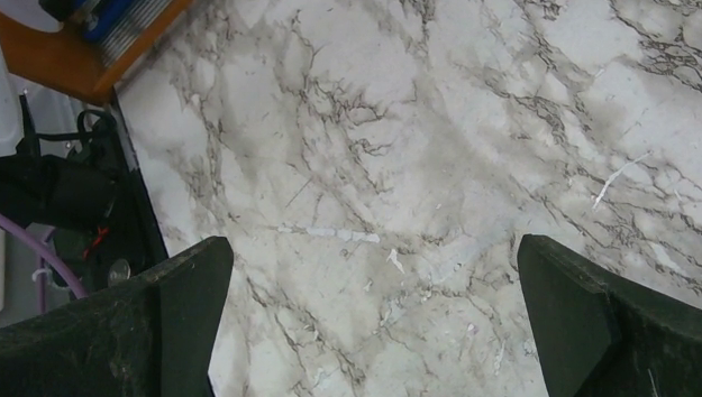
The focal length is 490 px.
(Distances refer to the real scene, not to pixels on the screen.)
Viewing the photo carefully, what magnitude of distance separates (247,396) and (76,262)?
0.828 feet

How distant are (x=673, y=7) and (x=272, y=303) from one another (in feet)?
1.047

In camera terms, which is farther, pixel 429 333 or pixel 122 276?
pixel 122 276

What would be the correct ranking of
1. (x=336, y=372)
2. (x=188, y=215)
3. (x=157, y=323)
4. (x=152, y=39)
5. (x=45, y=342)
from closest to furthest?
(x=45, y=342)
(x=157, y=323)
(x=336, y=372)
(x=188, y=215)
(x=152, y=39)

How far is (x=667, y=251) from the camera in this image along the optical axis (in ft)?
0.752

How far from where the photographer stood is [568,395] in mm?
106

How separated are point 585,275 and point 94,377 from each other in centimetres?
9.6

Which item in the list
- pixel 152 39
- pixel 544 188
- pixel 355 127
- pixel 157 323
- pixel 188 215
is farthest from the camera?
pixel 152 39

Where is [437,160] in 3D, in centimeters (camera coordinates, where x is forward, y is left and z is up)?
(31.4, -5.7, 2.5)

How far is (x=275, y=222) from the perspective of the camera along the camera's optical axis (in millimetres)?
379

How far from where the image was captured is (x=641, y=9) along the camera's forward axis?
0.862 ft

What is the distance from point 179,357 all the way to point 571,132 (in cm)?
23.8

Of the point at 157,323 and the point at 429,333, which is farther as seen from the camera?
the point at 429,333

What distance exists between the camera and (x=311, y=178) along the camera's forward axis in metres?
0.369

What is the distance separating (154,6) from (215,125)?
183 millimetres

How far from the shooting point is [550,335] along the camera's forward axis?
0.388ft

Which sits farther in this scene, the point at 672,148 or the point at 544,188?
the point at 544,188

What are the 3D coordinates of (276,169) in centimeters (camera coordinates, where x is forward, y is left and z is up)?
(39.1, 5.7, 2.3)

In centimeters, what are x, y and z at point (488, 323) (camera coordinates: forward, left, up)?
(27.1, -7.8, -7.1)

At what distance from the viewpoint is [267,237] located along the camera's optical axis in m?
0.380

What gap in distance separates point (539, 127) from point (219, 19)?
1.123 ft

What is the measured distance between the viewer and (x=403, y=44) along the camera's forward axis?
352 mm

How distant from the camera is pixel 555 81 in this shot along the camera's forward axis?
282 millimetres
